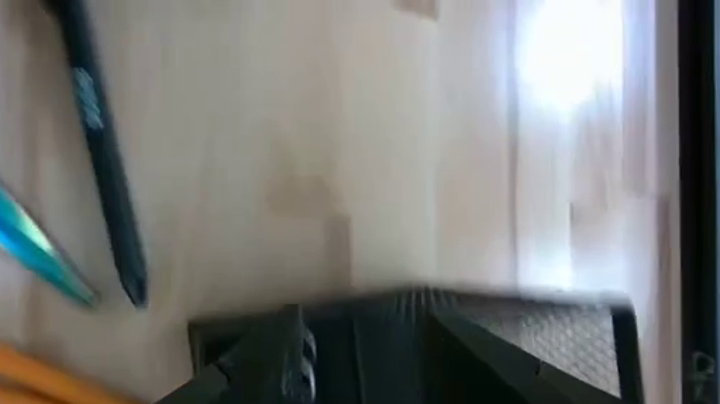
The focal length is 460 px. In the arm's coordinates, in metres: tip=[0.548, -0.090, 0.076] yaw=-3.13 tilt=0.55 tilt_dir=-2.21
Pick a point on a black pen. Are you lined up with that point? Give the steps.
Black pen: pixel (103, 131)
Where the gripper would land: (285, 312)
Error right in the image ≈ -0.068 m
Error up in the image ≈ 0.065 m
Image right, in the arm's axes = (cos(yaw), sin(yaw)) = (cos(-3.13), sin(-3.13)) = (-1.000, -0.012)
Image up, in the arm's axes = (-sin(yaw), cos(yaw)) = (0.012, -1.000)
Move = error right * image right + error up * image up = -0.068 * (-1.000, -0.012) + 0.065 * (0.012, -1.000) = (0.069, -0.064) m
Target = tip + move = (0.548, -0.090) + (0.069, -0.064) = (0.617, -0.154) m
Distance to move = sqrt(0.069^2 + (-0.064)^2) = 0.094 m
Lined up (within 0.02 m)? 0.094 >= 0.02, so no
